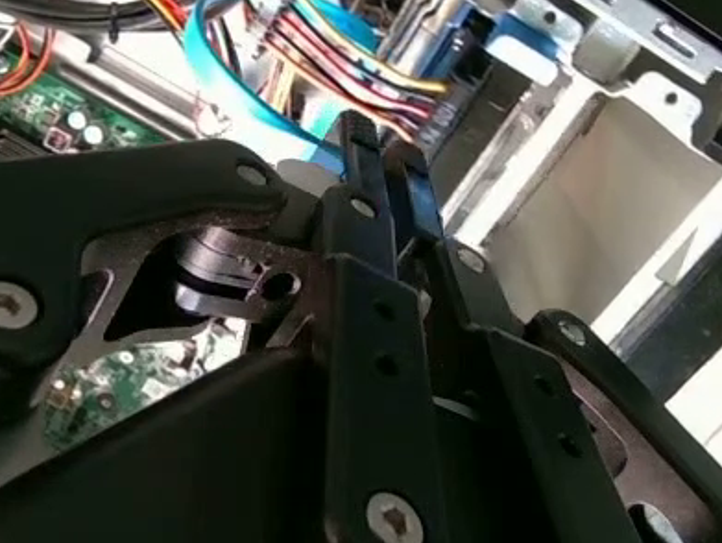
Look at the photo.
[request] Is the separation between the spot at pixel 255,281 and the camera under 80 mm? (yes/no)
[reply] No.
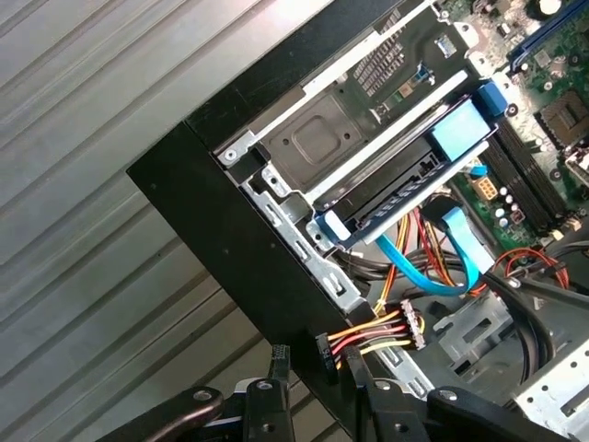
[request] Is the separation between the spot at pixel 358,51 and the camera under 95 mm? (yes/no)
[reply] No.
